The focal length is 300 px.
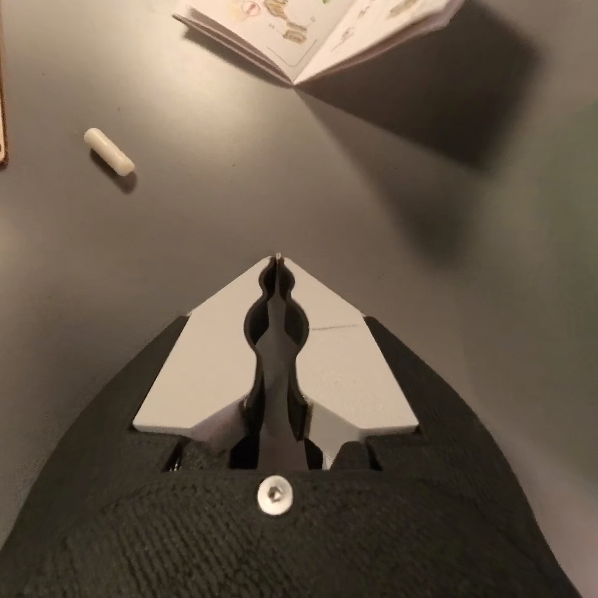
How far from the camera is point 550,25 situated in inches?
8.78

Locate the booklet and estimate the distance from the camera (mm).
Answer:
(327,3), 186 mm

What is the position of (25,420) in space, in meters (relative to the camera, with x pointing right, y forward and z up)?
(-0.120, 0.124, -0.052)

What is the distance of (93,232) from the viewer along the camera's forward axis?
14.3 cm

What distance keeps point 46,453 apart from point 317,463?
0.119m

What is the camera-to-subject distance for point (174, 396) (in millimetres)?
70

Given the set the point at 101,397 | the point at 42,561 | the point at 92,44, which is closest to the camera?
the point at 42,561

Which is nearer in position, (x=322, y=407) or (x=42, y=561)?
(x=42, y=561)

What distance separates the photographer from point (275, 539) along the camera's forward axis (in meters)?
0.047

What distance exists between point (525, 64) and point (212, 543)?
0.309m

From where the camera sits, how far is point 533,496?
0.523ft

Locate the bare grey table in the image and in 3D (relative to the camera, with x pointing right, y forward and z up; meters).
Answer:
(153,258), at (-0.075, 0.146, 0.021)

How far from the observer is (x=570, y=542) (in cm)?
15.9

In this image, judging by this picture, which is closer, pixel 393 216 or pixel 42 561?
pixel 42 561

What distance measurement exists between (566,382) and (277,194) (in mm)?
186

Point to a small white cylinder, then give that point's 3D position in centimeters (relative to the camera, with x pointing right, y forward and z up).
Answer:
(109, 151), at (-9.7, 14.3, 7.6)

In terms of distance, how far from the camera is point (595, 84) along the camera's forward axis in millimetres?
219

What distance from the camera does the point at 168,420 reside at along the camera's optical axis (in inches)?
2.56

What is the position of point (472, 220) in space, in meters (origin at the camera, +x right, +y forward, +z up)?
(0.100, 0.182, 0.047)

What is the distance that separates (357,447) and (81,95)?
0.710ft
